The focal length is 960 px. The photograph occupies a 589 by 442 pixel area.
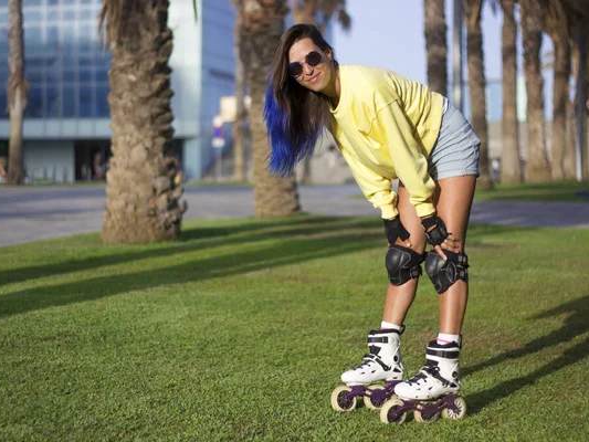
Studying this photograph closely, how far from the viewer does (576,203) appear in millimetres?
20678

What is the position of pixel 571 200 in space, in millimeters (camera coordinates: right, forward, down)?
(6287, 21758, -463)

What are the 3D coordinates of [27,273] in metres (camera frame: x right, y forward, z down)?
(-2.44, 8.70, 0.48)

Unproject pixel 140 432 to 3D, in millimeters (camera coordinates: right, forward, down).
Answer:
(-601, 3743, 828)

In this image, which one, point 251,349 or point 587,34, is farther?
point 587,34

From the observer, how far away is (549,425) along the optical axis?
3913 mm

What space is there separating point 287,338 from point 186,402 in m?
1.64

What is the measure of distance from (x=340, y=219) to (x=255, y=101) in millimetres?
2746

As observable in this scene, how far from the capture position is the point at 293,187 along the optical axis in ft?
54.8

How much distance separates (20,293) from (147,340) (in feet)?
7.23

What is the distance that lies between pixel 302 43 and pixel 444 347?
141 cm

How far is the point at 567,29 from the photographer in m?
27.3

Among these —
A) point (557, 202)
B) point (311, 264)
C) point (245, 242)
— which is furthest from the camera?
point (557, 202)

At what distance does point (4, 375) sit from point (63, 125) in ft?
195

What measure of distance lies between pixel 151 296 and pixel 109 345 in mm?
1942

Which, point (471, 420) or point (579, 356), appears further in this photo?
point (579, 356)

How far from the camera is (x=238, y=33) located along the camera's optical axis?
136ft

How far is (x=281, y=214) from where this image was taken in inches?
650

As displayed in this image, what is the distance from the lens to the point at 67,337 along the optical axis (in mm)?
5664

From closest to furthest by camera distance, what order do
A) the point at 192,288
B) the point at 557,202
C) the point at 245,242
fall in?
the point at 192,288 < the point at 245,242 < the point at 557,202

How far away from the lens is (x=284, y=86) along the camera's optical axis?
13.5 feet

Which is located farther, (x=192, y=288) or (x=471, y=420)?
(x=192, y=288)

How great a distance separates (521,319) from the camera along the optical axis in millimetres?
6506
